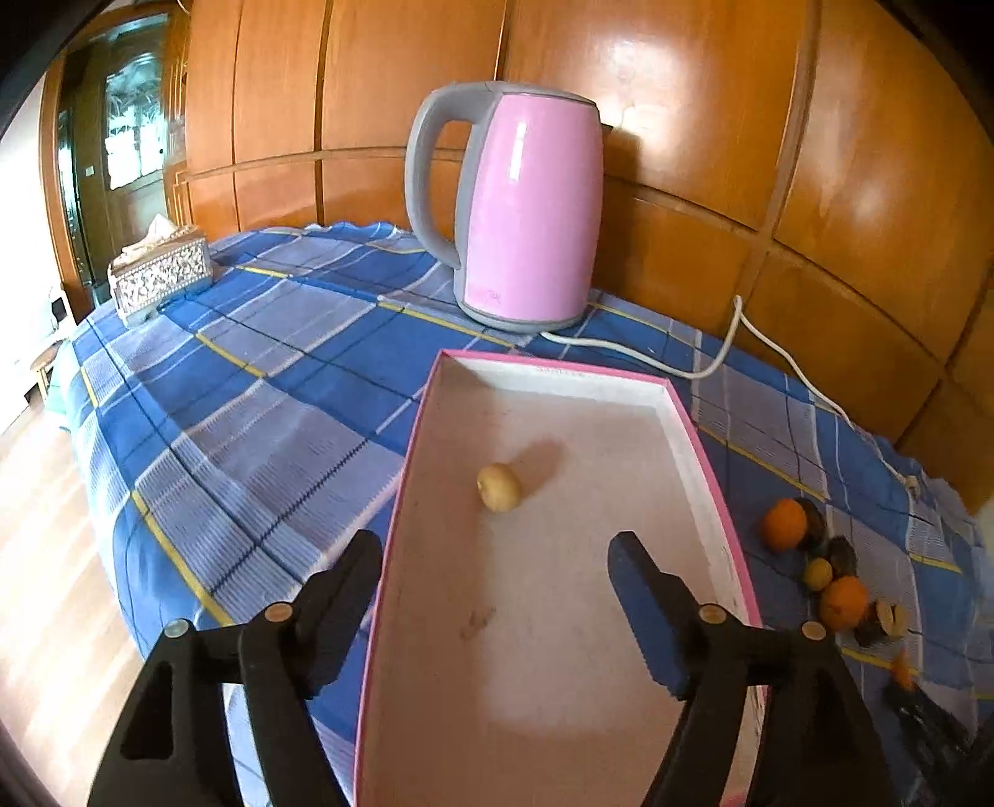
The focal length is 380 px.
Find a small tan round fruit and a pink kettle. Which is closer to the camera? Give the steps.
Small tan round fruit: pixel (498, 486), depth ≈ 20.8 cm
Pink kettle: pixel (529, 192), depth ≈ 27.4 cm
Comparison: 20.8 < 27.4
Closer: small tan round fruit
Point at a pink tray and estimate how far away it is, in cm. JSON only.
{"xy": [509, 688], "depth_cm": 14.4}
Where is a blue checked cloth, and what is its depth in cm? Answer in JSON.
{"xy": [240, 429], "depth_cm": 23.9}
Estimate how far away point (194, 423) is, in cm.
23.6
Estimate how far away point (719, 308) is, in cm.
41.9
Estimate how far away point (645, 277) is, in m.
0.446
